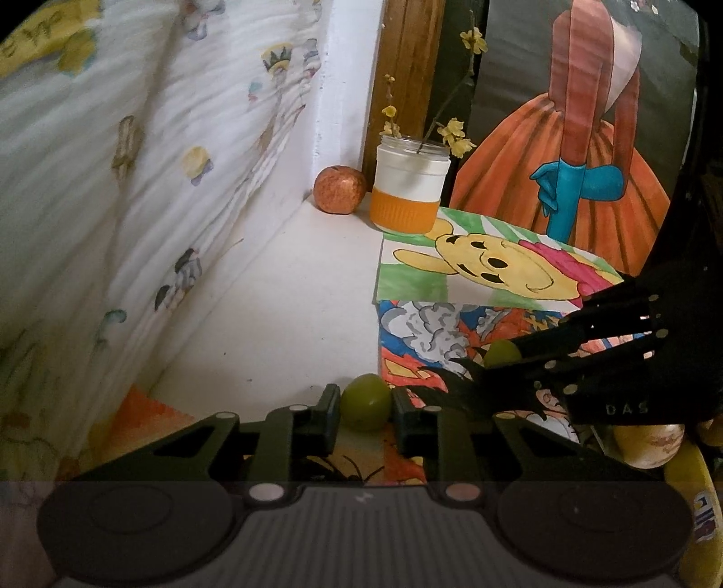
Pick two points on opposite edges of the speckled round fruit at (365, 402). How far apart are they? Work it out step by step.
Actual size ≈ 2.8 cm
Endpoints: (365, 374), (365, 431)
Apparent size = 431 − 374 = 57 px
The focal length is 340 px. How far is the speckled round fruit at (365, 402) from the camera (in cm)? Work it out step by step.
Distance from the camera = focal length × actual size / apparent size = 340 × 2.8 / 57 = 16.7 cm
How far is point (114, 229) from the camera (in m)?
0.088
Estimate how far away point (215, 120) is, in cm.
13.5
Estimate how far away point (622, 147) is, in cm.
53.1
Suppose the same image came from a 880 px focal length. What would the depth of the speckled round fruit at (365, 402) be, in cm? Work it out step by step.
Distance from the camera = focal length × actual size / apparent size = 880 × 2.8 / 57 = 43.2 cm
